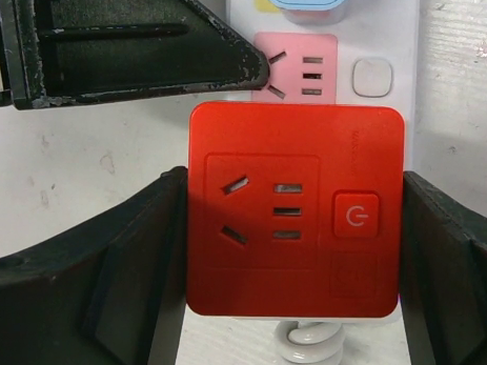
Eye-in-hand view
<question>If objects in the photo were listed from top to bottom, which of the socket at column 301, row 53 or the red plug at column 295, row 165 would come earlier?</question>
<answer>The socket.</answer>
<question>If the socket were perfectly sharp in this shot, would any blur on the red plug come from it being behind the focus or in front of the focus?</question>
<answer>In front of the focus.</answer>
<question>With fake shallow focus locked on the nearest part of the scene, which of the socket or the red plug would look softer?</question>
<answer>The socket.</answer>
